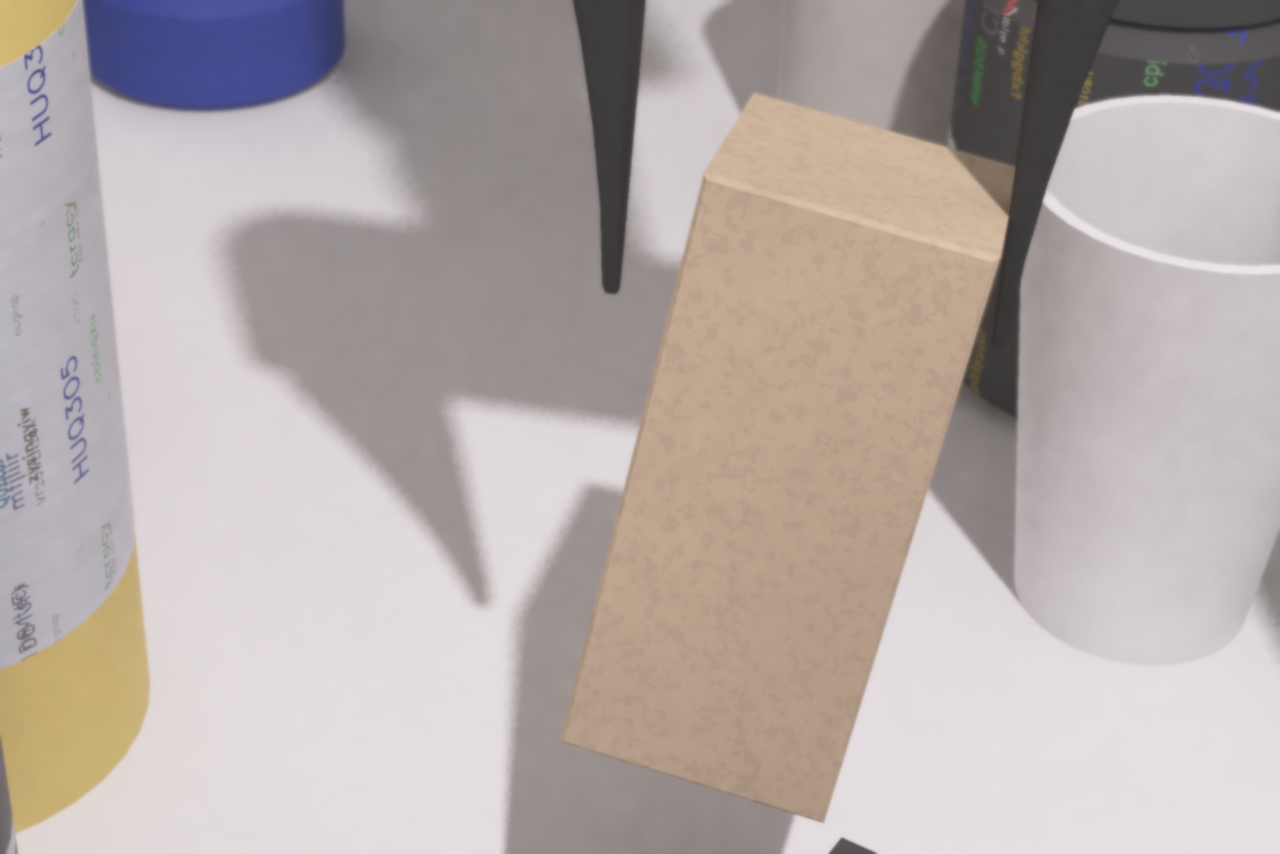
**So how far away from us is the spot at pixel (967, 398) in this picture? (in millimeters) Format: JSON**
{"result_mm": 598}

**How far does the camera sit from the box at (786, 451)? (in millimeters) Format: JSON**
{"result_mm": 384}

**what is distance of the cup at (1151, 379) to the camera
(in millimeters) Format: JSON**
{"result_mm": 468}

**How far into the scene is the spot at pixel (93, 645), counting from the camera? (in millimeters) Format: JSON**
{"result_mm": 458}

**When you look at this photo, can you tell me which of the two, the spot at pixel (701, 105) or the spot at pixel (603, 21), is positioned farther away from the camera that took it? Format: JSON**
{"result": "spot at pixel (701, 105)"}

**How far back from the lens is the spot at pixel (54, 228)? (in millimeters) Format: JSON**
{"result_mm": 409}

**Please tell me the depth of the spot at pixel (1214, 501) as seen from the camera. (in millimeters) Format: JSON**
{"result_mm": 486}

